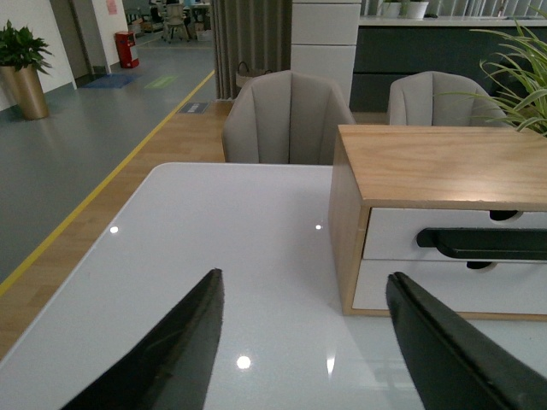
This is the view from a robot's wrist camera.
Relative to the camera, is the cabinet located at x=427, y=163 farther off than the point at x=462, y=378? Return a boolean.
true
Please report the distance between the lens and the point at x=366, y=252. Measure in cm. Answer in a sentence.
The camera sees the point at x=366, y=252 at a depth of 43.9 cm.
what depth is the point at x=311, y=387 at
Measure in cm. Answer in a sentence.
The point at x=311, y=387 is at a depth of 43.0 cm.
